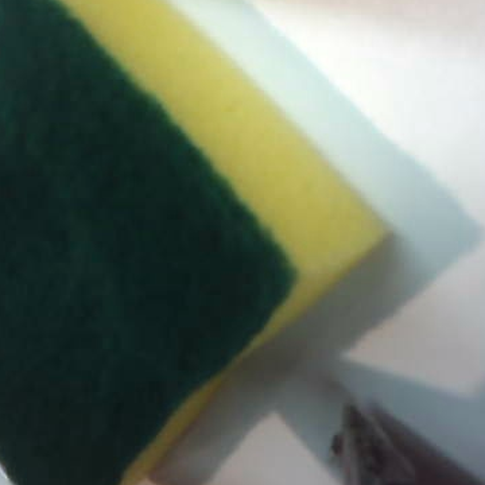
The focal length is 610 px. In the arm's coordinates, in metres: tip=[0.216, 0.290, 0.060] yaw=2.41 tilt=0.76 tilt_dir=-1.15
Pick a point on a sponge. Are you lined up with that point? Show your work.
Sponge: at (107, 259)
Where the gripper would land if lowered straight down: (174, 397)
Offset right in the picture ≈ -0.015 m
Offset up in the picture ≈ 0.020 m
Picture right, in the arm's axes = (cos(yaw), sin(yaw)) = (cos(2.41), sin(2.41)) = (-0.744, 0.668)
Picture up, in the arm's axes = (-sin(yaw), cos(yaw)) = (-0.668, -0.744)
Move = offset right * picture right + offset up * picture up = -0.015 * (-0.744, 0.668) + 0.020 * (-0.668, -0.744) = (-0.002, -0.025) m
Goal = tip + move = (0.216, 0.290) + (-0.002, -0.025) = (0.214, 0.265) m
Length of the move = sqrt((-0.002)^2 + (-0.025)^2) = 0.025 m
Lined up (within 0.02 m)? 0.025 >= 0.02, so no
